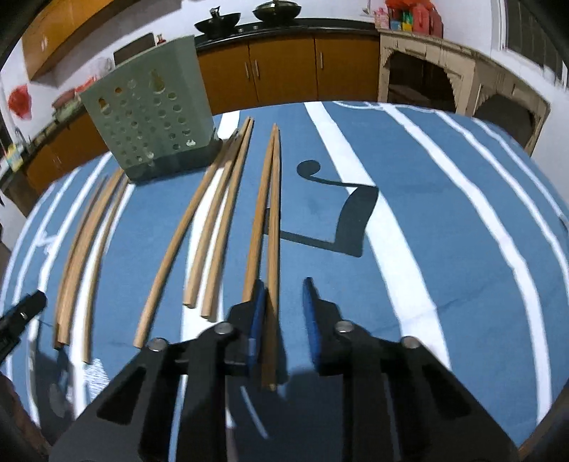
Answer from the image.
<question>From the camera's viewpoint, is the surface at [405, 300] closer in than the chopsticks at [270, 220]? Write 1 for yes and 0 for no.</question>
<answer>1</answer>
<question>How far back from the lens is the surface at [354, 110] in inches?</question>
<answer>12 inches</answer>
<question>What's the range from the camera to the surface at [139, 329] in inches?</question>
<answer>5 inches</answer>
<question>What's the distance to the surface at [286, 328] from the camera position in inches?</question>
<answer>5 inches</answer>
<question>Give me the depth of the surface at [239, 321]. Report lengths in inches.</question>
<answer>3 inches</answer>
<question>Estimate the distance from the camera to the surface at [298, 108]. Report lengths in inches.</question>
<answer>12 inches</answer>
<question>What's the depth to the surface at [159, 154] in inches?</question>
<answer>8 inches</answer>
